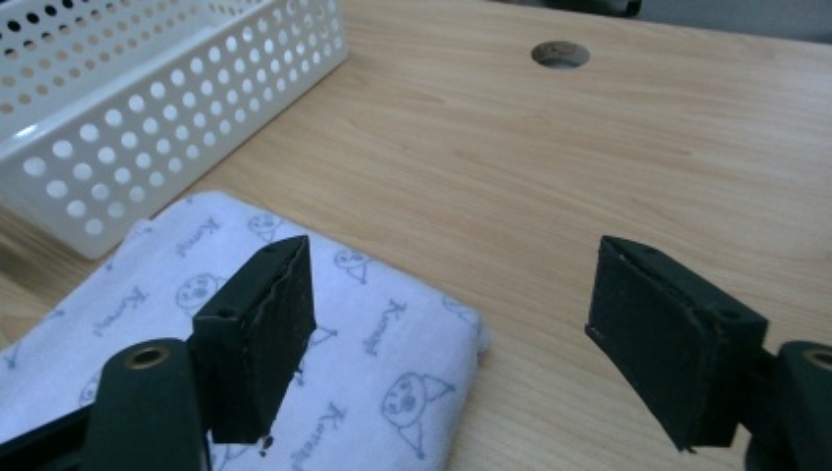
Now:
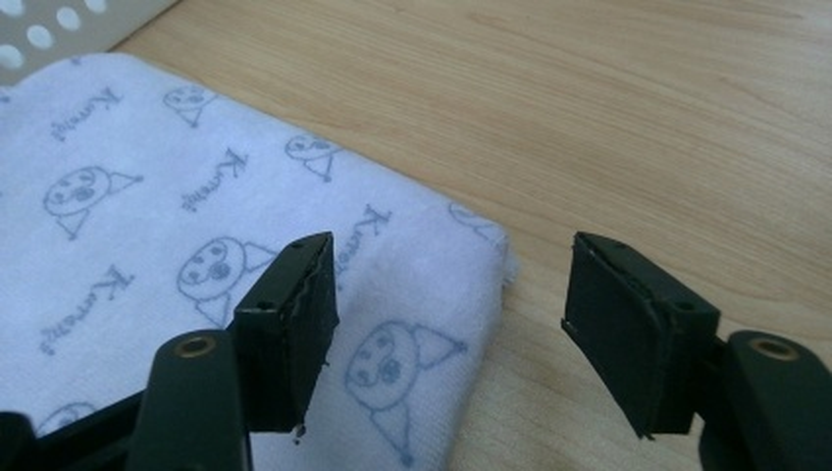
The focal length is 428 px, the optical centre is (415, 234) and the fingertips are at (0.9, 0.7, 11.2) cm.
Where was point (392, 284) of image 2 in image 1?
[408, 350]
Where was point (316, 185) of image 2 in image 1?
[356, 286]
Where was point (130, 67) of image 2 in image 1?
[224, 202]
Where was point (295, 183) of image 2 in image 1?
[342, 285]
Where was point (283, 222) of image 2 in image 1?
[336, 311]
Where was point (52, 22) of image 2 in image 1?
[165, 169]
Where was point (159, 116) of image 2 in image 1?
[246, 238]
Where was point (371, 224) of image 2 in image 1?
[394, 312]
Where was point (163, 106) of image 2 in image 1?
[248, 230]
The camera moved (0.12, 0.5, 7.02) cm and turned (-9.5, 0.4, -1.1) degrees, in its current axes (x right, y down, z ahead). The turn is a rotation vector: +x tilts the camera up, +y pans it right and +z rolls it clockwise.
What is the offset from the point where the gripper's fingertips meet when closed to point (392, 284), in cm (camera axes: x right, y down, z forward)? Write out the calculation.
In image 1: (408, 350)
Lens distortion: small
With the camera's turn undone = (408, 350) rotated by (9.5, -0.4, 1.1) degrees = (404, 276)
Parallax in x = 404 − 392 = 12 px
Pixels from centre = 404 − 415 = -11 px
Depth = (focal length × move right − pixels from centre × move ahead) ÷ parallax = (428 × 0.12 − (-11) × 7.02) ÷ 12 = (51.36 − (-77.22)) ÷ 12 = 128.58 ÷ 12 = 10.7 cm
Right of the camera = (x − centre x) × depth ÷ focal length = (392 − 415) × 10.7 ÷ 428 = -0.6 cm
Down from the camera = (y − centre y) × depth ÷ focal length = (284 − 234) × 10.7 ÷ 428 = 1.2 cm
Offset = (right, down, depth) − fingertips = (-0.6, 1.2, 10.7) − (0.9, 0.7, 11.2) = (-1.5, 0.5, -0.5) cm
Would closing now pinch that exact spot? yes
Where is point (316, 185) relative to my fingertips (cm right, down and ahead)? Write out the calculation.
In image 1: (356, 286)
Lens distortion: small
With the camera's turn undone = (356, 286) rotated by (9.5, -0.4, 1.1) degrees = (353, 214)
Parallax in x = 353 − 316 = 37 px
Pixels from centre = 353 − 415 = -62 px
Depth = (focal length × move right − pixels from centre × move ahead) ÷ parallax = (428 × 0.12 − (-62) × 7.02) ÷ 37 = (51.36 − (-435.24)) ÷ 37 = 486.6 ÷ 37 = 13.2 cm
Right of the camera = (x − centre x) × depth ÷ focal length = (316 − 415) × 13.2 ÷ 428 = -3.1 cm
Down from the camera = (y − centre y) × depth ÷ focal length = (185 − 234) × 13.2 ÷ 428 = -1.5 cm
Offset = (right, down, depth) − fingertips = (-3.1, -1.5, 13.2) − (0.9, 0.7, 11.2) = (-4.0, -2.2, 2.0) cm
Would closing now pinch that exact spot? no
